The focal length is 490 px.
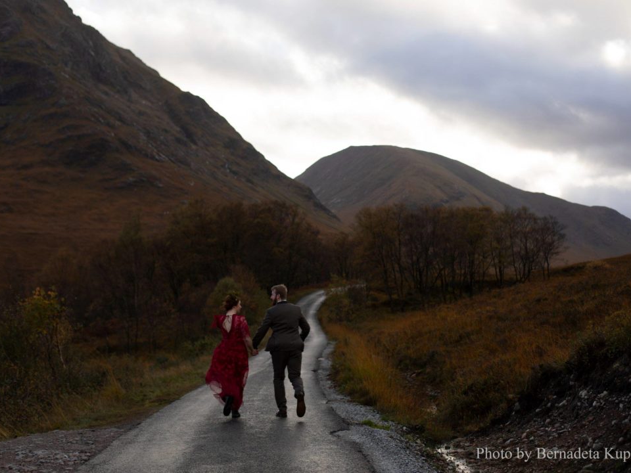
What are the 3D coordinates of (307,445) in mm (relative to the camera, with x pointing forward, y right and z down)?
(7490, -117, 3185)

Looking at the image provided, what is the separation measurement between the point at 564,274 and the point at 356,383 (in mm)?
60157

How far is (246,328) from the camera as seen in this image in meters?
9.81

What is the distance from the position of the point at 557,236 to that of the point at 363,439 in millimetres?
80982

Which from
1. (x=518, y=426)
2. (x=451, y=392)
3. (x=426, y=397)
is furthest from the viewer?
(x=426, y=397)

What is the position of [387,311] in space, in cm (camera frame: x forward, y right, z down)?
(6646, 970, 1018)

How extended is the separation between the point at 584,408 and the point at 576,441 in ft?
2.72

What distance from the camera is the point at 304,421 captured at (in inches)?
366

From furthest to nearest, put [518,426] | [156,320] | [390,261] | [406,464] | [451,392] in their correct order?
[390,261] > [156,320] > [451,392] > [518,426] > [406,464]

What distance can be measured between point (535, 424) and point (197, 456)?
5.30m

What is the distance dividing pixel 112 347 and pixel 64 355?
3037 cm

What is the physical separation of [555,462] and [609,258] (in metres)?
78.7

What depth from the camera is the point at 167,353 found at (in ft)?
153

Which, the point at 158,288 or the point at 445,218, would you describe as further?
the point at 445,218

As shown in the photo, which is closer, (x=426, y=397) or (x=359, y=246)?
(x=426, y=397)

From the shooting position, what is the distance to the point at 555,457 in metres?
6.56

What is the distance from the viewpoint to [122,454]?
719 cm

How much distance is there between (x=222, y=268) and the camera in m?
64.6

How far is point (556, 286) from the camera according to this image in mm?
25816

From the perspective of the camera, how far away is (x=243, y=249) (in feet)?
223

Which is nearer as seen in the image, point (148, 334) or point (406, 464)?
point (406, 464)

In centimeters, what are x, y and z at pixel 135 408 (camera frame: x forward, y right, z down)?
(1240, -458, 438)

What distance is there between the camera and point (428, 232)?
6818 centimetres
